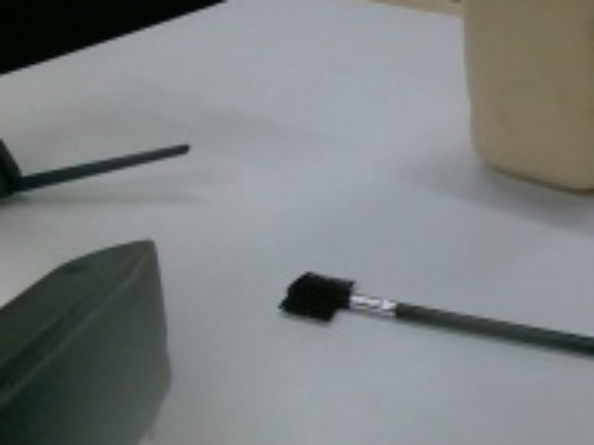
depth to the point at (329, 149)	39 cm
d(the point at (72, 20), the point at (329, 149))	63 cm
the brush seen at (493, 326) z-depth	24 cm
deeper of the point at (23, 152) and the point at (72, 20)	the point at (72, 20)
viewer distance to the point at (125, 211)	37 cm
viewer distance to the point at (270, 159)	39 cm
